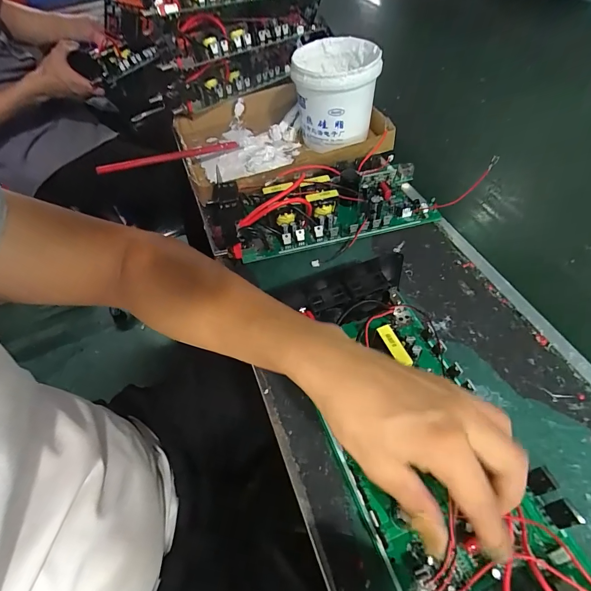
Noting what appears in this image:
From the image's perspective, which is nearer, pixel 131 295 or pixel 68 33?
pixel 131 295

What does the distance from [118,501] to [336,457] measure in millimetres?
202

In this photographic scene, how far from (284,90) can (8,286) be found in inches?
20.88

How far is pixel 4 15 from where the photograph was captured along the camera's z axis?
2.718 feet

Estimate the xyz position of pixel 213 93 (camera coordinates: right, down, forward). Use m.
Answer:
(-0.144, -0.353, 0.612)

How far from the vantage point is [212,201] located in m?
0.481

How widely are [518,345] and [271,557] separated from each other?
0.356 meters

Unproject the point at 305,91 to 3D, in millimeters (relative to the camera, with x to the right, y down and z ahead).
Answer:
(14, -283, 485)

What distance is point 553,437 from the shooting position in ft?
0.939

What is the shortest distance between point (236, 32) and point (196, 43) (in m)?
0.067

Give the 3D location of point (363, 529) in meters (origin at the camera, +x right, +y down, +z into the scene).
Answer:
(0.051, 0.176, 0.263)

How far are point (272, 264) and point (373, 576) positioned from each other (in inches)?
12.22

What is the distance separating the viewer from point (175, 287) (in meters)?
0.297

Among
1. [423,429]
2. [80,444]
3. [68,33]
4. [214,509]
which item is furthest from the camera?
[68,33]

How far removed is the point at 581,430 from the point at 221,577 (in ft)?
1.236

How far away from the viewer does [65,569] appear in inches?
10.18

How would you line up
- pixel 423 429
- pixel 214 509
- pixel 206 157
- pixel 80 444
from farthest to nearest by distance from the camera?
1. pixel 206 157
2. pixel 214 509
3. pixel 80 444
4. pixel 423 429

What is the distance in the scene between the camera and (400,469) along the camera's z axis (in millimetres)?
201

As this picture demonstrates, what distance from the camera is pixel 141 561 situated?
1.020ft

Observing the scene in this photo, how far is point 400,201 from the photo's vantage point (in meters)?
0.459

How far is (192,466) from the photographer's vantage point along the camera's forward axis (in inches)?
17.69

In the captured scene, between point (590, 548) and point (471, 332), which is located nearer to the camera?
point (590, 548)

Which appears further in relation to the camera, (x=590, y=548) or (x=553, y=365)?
(x=553, y=365)
